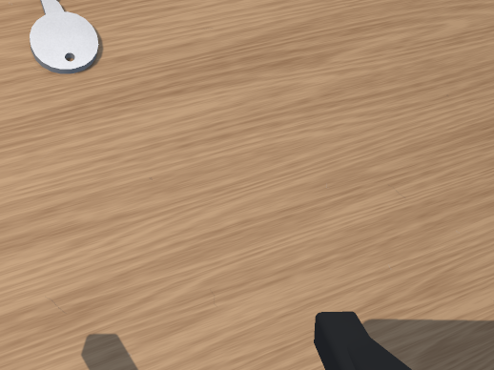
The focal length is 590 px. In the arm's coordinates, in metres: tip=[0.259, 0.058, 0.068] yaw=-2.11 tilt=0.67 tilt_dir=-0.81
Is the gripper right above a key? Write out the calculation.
Key: at (61, 34)
Where the gripper would land, going straight down: (107, 360)
Error right in the picture ≈ -0.021 m
Error up in the picture ≈ 0.129 m
Picture right, in the arm's axes = (cos(yaw), sin(yaw)) = (cos(-2.11), sin(-2.11)) = (-0.513, -0.858)
Picture up, in the arm's axes = (-sin(yaw), cos(yaw)) = (0.858, -0.513)
Move = error right · picture right + error up · picture up = -0.021 · (-0.513, -0.858) + 0.129 · (0.858, -0.513) = (0.121, -0.048) m
New position = tip + move = (0.259, 0.058) + (0.121, -0.048) = (0.380, 0.010) m
Distance to move = √(0.121² + (-0.048)²) = 0.130 m
Lined up (within 0.02 m)? 0.130 ≥ 0.02, so no
